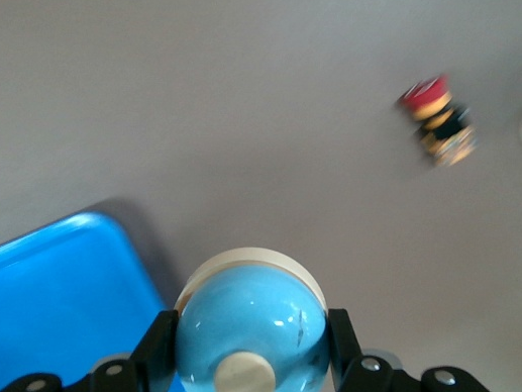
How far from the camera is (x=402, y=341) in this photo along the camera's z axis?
438 mm

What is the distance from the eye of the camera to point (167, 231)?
41.2 cm

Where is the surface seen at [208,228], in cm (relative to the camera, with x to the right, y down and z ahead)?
(-5.4, 3.4, 41.0)

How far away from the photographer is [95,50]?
1.208 feet

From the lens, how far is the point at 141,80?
0.374m

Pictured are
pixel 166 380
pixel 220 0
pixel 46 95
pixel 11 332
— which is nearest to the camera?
pixel 166 380

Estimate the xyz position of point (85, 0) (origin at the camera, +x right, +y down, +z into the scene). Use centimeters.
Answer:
(-16.0, -17.9, 35.7)

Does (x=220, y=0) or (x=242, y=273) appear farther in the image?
(x=220, y=0)

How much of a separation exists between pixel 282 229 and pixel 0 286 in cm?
30.5

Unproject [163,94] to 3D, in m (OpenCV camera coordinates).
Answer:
(-0.093, -0.098, 0.377)

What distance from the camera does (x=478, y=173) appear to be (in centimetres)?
38.7

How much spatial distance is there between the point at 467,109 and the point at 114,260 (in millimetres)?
390

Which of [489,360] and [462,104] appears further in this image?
[489,360]

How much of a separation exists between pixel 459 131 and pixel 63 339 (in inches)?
18.36

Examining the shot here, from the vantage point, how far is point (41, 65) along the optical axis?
1.224ft

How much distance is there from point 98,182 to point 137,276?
10.3cm

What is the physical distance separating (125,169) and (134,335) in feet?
0.609

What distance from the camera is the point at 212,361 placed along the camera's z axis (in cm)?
12.8

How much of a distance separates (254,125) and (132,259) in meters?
0.176

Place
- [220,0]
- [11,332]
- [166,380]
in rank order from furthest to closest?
[11,332]
[220,0]
[166,380]

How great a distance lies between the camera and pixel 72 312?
43.4cm

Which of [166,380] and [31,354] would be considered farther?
[31,354]

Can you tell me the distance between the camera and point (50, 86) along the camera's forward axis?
378mm
